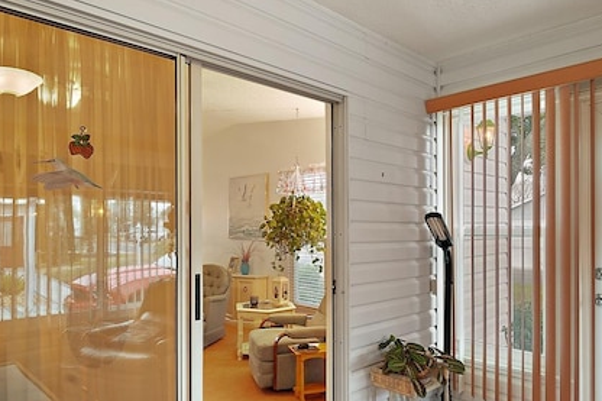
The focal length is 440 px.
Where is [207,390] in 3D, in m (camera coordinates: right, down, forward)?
(-0.83, 1.69, 3.82)

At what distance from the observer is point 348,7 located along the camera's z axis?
8.09ft

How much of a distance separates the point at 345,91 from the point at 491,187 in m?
1.14

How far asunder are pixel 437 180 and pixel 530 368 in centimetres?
139

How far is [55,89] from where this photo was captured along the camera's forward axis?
1.63 meters

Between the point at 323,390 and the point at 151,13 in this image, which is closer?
the point at 151,13

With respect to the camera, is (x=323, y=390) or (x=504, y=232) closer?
(x=504, y=232)

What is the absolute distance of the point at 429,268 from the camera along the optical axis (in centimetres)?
311

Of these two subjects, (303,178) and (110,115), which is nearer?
(110,115)

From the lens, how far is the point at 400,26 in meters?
2.70

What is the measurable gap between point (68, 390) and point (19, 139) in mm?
904

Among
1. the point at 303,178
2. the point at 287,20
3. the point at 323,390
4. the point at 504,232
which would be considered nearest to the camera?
the point at 287,20

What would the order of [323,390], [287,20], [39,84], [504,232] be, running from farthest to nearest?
1. [323,390]
2. [504,232]
3. [287,20]
4. [39,84]

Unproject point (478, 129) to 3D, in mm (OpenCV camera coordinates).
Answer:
(1170, -460, 2919)

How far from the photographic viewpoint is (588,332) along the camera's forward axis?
243cm

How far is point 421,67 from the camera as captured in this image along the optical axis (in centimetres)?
314

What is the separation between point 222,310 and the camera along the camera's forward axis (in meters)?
5.33

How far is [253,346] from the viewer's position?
3884 millimetres

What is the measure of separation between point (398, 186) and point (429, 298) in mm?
871

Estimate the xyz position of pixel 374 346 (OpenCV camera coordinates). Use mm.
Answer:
(452, 904, 2637)

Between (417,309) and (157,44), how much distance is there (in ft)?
7.44

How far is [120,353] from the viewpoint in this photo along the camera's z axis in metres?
1.72

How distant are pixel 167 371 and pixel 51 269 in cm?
63
